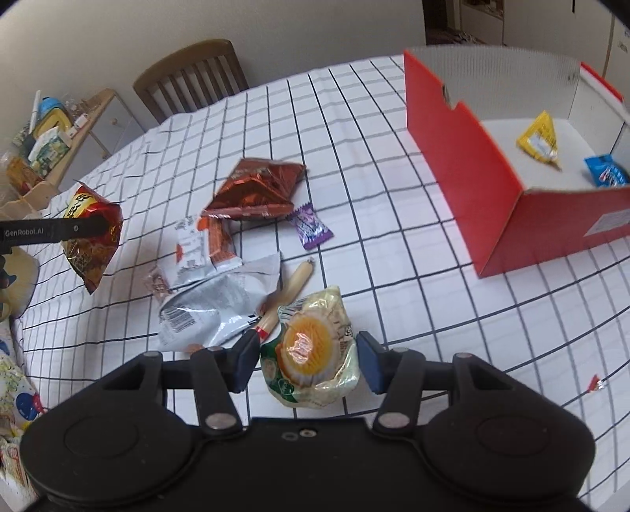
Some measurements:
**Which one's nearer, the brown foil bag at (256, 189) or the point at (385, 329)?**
the point at (385, 329)

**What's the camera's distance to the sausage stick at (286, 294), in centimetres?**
24.4 centimetres

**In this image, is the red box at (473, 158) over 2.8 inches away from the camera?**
yes

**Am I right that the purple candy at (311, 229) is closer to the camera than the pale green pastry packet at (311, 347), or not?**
no

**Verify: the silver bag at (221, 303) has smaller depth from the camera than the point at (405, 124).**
yes

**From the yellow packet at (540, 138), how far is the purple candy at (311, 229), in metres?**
0.275 metres

